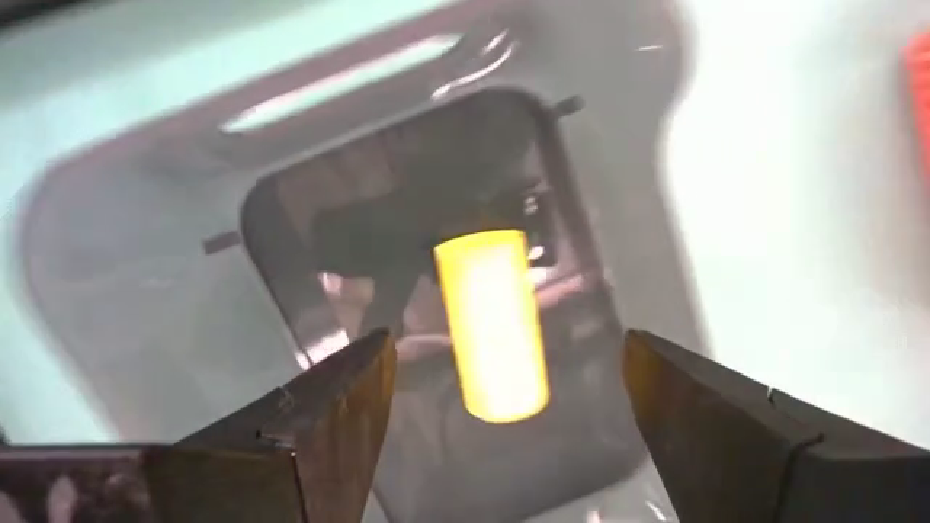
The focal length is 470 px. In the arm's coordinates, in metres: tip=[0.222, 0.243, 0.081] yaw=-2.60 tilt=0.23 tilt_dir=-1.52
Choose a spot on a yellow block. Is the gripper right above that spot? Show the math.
Yellow block: pixel (483, 262)
Going straight down, the gripper lands at: (489, 310)
Gap right in the picture ≈ -0.002 m
Gap up in the picture ≈ 0.015 m
Picture right, in the arm's axes = (cos(yaw), sin(yaw)) = (cos(-2.60), sin(-2.60)) = (-0.857, -0.516)
Picture up, in the arm's axes = (-sin(yaw), cos(yaw)) = (0.516, -0.857)
Move = gap right × picture right + gap up × picture up = -0.002 × (-0.857, -0.516) + 0.015 × (0.516, -0.857) = (0.009, -0.012) m
New position = tip + move = (0.222, 0.243) + (0.009, -0.012) = (0.231, 0.231) m
Distance to move = √(0.009² + (-0.012)²) = 0.015 m
Lined up (within 0.02 m)? 0.015 < 0.02, so yes
